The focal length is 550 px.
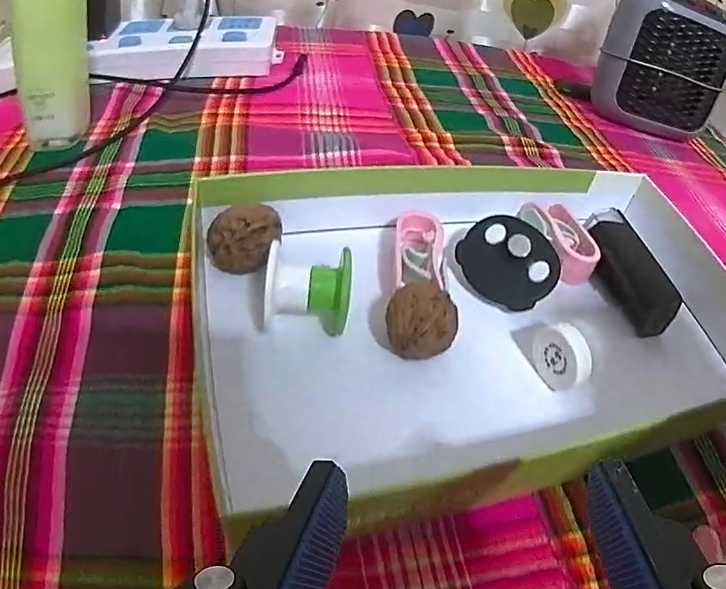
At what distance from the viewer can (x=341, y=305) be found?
0.645 feet

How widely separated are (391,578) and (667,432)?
0.114 meters

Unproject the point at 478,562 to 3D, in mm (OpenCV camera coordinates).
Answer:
(34, 86, 157)

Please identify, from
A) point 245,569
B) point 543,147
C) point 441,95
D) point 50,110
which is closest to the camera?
point 245,569

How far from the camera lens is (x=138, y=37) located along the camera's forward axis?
359 millimetres

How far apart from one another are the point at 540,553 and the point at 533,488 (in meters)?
0.023

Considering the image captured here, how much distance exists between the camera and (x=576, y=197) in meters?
0.279

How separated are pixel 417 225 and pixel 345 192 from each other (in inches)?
1.44

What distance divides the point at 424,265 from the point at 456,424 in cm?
7.3

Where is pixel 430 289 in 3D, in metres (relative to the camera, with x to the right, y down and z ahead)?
(0.026, -0.002, 0.207)

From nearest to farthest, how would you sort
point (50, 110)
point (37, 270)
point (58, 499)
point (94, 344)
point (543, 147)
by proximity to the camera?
point (58, 499), point (94, 344), point (37, 270), point (50, 110), point (543, 147)

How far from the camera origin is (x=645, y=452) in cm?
18.4

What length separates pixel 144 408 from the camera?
18.4 cm

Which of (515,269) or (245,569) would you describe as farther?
(515,269)

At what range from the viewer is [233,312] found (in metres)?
0.218

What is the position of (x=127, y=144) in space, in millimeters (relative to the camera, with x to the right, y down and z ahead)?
(-145, -91, 302)

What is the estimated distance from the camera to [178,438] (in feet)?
0.582

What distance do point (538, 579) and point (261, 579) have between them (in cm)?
11.5

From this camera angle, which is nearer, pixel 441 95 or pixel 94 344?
pixel 94 344

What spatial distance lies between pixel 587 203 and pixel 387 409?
17.3 cm

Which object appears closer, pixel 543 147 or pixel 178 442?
pixel 178 442

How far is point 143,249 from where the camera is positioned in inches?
9.39

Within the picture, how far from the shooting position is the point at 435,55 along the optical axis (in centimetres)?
46.1
